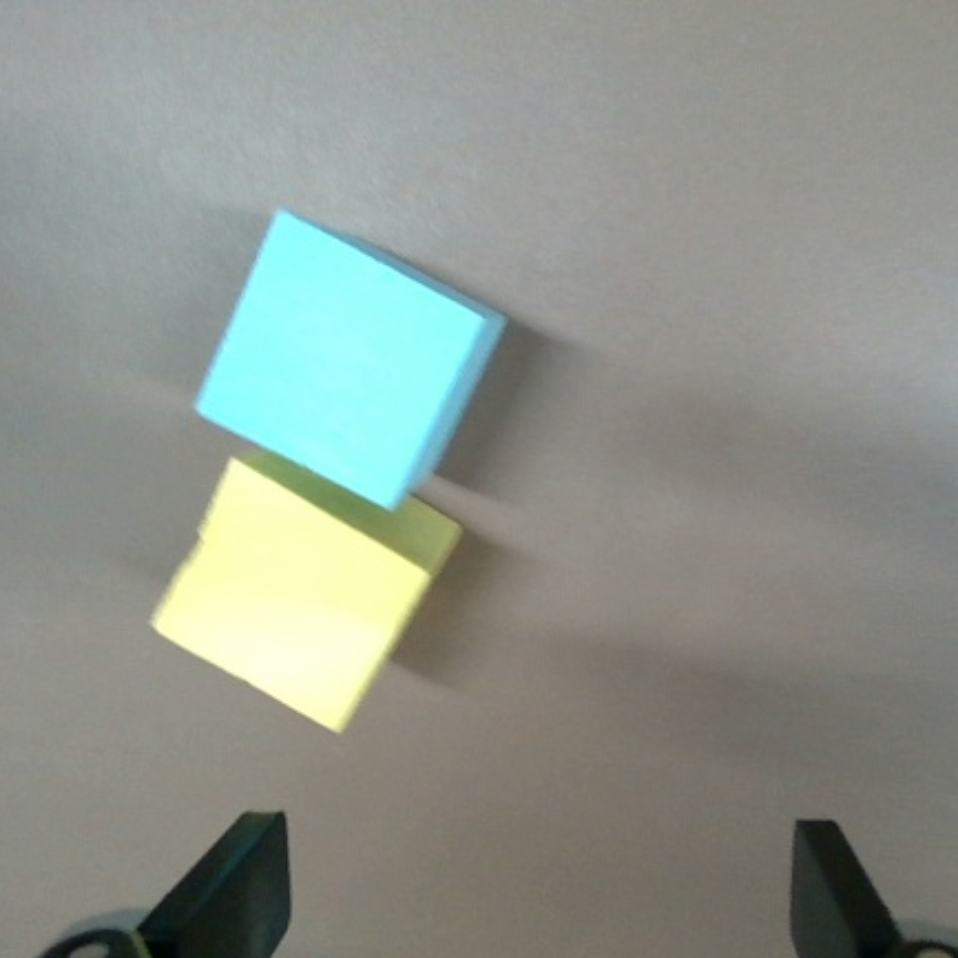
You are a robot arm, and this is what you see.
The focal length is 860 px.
> The distance from the gripper fingertips to the light blue block at x=350, y=359 is what?
[a] 0.816m [b] 0.250m [c] 0.138m [d] 0.452m
c
> Is the yellow block at x=302, y=585 left or right of the gripper, and by how much?
[a] right 0.074m [b] left 0.074m
b
> The yellow block at x=302, y=585: still ahead of the fingertips after they advance 0.1m in the direction they face?
[a] No [b] Yes
a
